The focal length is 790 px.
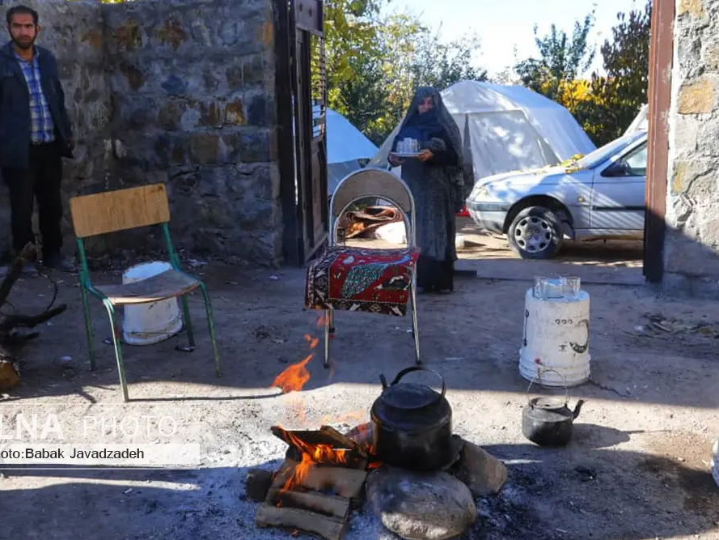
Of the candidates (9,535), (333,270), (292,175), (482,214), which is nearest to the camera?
(9,535)

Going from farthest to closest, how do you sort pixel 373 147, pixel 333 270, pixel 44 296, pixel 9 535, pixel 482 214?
pixel 373 147 → pixel 482 214 → pixel 44 296 → pixel 333 270 → pixel 9 535

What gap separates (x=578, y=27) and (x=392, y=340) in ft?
43.2

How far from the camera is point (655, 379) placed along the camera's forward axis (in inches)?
177

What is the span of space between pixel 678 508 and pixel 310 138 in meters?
5.13

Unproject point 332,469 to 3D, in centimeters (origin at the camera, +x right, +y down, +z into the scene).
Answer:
(-11, 80, 317)

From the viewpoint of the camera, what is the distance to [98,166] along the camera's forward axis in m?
7.37

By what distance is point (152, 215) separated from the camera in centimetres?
488

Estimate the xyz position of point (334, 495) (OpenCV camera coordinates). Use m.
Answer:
(-0.10, 0.87, 3.08)

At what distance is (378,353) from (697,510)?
7.19 feet

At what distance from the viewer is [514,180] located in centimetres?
854

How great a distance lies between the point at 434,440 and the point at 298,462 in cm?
56

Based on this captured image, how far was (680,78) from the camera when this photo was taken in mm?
5878

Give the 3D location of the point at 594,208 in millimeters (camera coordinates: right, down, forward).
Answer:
(2379, -624, 8086)

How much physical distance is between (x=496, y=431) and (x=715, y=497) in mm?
997

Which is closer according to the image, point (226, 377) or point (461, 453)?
point (461, 453)

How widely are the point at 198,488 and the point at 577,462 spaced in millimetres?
1658

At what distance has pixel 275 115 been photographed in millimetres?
7018

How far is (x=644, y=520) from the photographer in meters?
3.06

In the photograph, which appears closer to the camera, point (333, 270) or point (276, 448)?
point (276, 448)

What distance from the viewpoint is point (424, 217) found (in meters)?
6.30

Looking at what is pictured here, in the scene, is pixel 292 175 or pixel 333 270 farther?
pixel 292 175

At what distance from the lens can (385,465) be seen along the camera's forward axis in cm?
320
